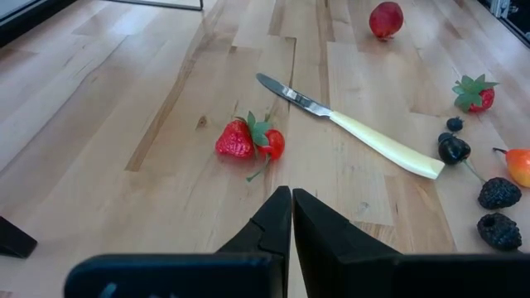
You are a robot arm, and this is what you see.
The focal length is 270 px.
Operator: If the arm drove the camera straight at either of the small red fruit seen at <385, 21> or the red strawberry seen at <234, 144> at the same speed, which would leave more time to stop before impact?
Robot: The small red fruit.
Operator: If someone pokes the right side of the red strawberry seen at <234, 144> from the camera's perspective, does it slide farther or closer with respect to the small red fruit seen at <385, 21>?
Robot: Farther.
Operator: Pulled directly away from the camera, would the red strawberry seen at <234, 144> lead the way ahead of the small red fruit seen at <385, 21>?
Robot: No.
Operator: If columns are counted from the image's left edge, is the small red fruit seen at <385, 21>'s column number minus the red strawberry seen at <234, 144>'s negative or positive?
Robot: Positive.
